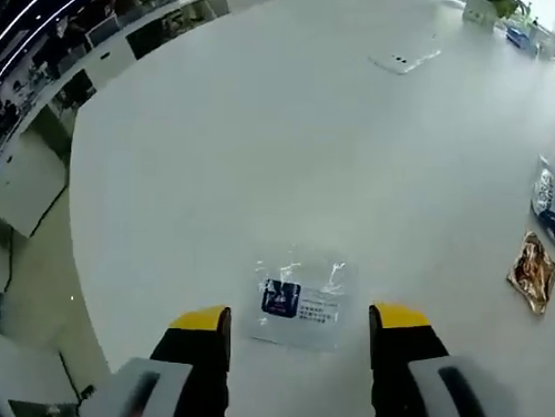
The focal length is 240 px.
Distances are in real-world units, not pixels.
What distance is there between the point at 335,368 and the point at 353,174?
14.0cm

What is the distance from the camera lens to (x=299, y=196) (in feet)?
0.572

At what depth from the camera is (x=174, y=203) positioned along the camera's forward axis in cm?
19.2

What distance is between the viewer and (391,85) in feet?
0.738

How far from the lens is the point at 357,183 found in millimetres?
171

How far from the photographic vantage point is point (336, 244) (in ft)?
0.498

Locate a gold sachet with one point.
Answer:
(532, 273)

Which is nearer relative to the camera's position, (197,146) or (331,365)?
(331,365)

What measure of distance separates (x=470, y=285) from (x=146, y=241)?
0.257 metres

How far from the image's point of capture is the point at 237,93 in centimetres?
25.7

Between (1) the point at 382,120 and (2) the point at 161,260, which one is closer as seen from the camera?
(2) the point at 161,260

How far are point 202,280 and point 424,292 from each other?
15.3 centimetres

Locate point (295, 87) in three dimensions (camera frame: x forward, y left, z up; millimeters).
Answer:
(245, -19, 141)

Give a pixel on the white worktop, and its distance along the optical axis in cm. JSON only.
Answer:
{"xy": [264, 142], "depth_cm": 20.8}

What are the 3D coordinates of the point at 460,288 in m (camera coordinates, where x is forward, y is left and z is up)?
(0.117, -0.124, -0.057)

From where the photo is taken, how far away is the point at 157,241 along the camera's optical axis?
0.177 meters

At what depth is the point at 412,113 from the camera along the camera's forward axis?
19.9 cm

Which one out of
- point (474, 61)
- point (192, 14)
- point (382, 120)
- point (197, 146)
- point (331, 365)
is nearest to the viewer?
point (331, 365)

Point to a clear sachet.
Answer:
[300,299]

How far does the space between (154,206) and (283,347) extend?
160mm
